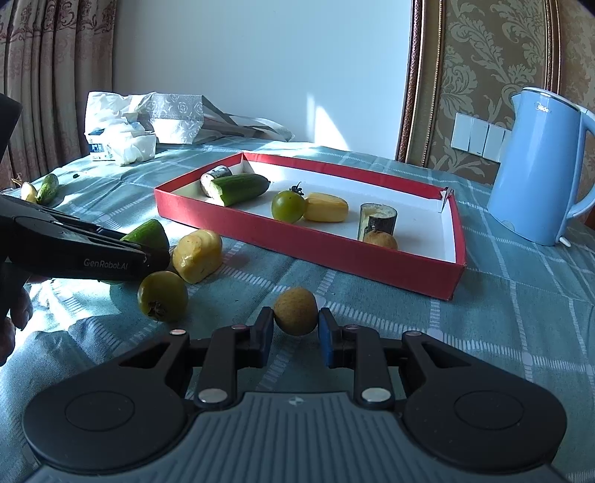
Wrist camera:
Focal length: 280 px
> how about the spot at pixel x=344, y=31, is it farther than 230 millimetres from the camera
[A] Yes
[B] No
[A] Yes
> which is deeper the spot at pixel x=314, y=12 or the spot at pixel x=350, y=458
[A] the spot at pixel x=314, y=12
[B] the spot at pixel x=350, y=458
[A] the spot at pixel x=314, y=12
> Say the depth of the spot at pixel x=150, y=67.
[A] 845 millimetres
[B] 1300 millimetres
[A] 845 millimetres
> Quick one: depth of the spot at pixel x=266, y=162?
[A] 258 millimetres
[B] 414 millimetres
[B] 414 millimetres
> Identify the one closer to the camera: the spot at pixel x=119, y=443 or the spot at pixel x=94, y=250.
[A] the spot at pixel x=119, y=443
[B] the spot at pixel x=94, y=250
[A] the spot at pixel x=119, y=443
> If you stretched a string from the spot at pixel x=266, y=162 straight to the spot at pixel x=350, y=458, how long would it be?
[A] 415 millimetres
[B] 242 millimetres
[A] 415 millimetres
> Can you estimate how far the spot at pixel x=119, y=443 is from the spot at pixel x=150, y=67?
[A] 1255 millimetres
[B] 758 millimetres
[C] 2079 millimetres
[D] 3445 millimetres
[A] 1255 millimetres
